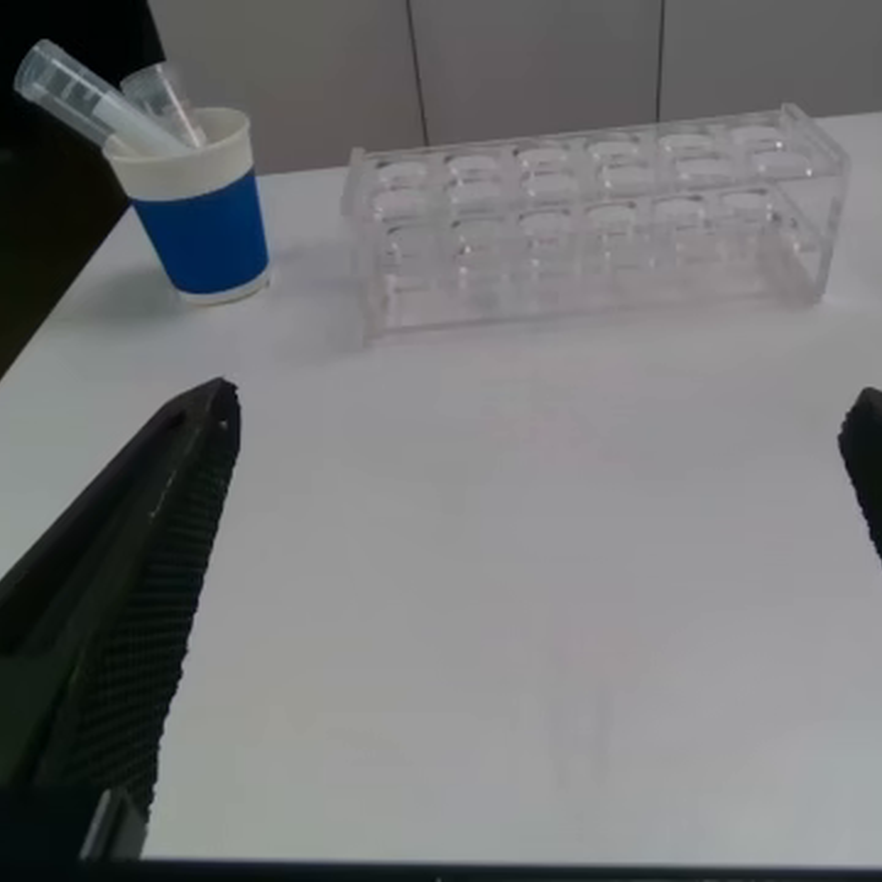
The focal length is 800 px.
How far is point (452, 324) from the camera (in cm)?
41.8
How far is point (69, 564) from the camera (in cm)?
8.4
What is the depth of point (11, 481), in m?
0.361
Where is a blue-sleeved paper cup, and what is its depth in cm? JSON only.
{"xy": [194, 192], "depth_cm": 41.6}
